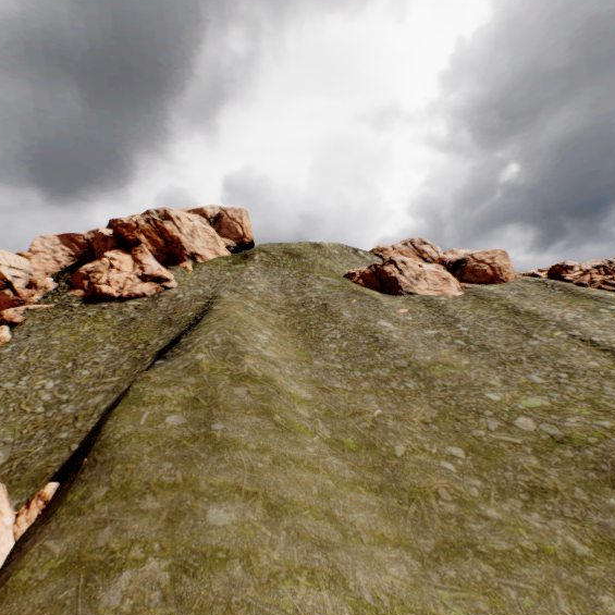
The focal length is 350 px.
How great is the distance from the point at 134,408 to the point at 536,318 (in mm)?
38911

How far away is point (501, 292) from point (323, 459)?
3828 centimetres

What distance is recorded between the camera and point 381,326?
38.3 meters

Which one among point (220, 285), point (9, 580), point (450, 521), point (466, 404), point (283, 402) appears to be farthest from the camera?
point (220, 285)

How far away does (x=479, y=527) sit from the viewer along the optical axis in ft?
53.2

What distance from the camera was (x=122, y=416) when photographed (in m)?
20.8

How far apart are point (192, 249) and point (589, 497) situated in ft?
199

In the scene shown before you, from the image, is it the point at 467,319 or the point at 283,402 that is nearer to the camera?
the point at 283,402

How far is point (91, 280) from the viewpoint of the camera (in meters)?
52.8

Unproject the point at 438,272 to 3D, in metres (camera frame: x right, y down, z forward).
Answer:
(20.09, -5.27, 53.39)

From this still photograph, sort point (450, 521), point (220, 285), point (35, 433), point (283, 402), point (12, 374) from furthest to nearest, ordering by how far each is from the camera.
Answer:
point (220, 285) → point (12, 374) → point (35, 433) → point (283, 402) → point (450, 521)

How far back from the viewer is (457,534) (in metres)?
15.8

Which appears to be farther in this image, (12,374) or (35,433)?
(12,374)

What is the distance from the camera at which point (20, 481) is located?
73.7 ft

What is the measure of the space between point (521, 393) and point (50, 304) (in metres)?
58.1

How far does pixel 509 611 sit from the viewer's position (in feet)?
41.7

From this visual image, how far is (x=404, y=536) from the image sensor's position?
1567 centimetres

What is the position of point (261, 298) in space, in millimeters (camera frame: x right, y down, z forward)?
(-6228, -1110, 47665)

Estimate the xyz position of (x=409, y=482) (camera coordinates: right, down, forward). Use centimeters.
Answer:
(564, 969, 1884)

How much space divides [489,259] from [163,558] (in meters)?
54.7

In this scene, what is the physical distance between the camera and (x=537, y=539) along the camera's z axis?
51.0 ft

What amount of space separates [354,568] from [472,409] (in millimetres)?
15601

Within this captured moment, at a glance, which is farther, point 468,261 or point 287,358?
point 468,261
